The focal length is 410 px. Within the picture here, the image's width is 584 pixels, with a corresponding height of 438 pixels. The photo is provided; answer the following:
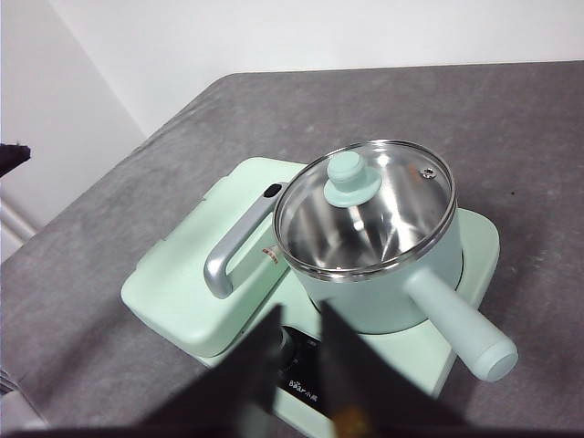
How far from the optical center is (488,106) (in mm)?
612

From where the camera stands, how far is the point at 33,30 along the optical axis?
1260mm

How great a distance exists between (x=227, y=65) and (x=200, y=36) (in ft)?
0.310

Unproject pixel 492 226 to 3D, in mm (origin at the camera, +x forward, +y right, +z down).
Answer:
(394, 184, 9)

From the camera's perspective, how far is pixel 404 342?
343mm

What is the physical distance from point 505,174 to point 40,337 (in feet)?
2.205

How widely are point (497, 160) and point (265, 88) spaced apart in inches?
22.50

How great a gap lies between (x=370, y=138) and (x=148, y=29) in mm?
833

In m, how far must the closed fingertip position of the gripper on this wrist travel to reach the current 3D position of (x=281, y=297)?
0.303

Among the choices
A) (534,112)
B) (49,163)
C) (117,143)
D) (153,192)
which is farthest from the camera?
(117,143)

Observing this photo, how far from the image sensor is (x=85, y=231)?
76.3 cm

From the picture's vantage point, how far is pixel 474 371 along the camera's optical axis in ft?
0.851

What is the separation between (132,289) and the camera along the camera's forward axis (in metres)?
0.460

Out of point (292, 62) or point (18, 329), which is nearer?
point (18, 329)

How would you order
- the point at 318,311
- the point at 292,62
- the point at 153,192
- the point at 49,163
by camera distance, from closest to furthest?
1. the point at 318,311
2. the point at 153,192
3. the point at 292,62
4. the point at 49,163

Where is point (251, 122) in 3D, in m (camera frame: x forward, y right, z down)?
(0.843, -0.098, -0.195)

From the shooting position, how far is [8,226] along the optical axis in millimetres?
1313

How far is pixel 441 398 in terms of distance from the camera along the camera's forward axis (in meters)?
0.356

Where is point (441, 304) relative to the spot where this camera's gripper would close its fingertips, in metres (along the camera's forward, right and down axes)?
(0.164, 0.098, 0.031)

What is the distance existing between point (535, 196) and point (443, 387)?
24.7cm

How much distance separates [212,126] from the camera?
0.890 meters

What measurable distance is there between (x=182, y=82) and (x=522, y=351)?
46.05 inches

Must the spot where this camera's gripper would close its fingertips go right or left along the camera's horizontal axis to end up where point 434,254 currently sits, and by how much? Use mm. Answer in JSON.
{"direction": "right", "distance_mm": 100}

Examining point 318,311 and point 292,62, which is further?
point 292,62

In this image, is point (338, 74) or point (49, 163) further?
point (49, 163)

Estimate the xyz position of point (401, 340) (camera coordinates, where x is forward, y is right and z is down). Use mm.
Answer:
(345, 85, 103)

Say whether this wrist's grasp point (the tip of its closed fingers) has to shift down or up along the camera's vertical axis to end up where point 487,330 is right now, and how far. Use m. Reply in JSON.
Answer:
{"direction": "down", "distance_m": 0.041}
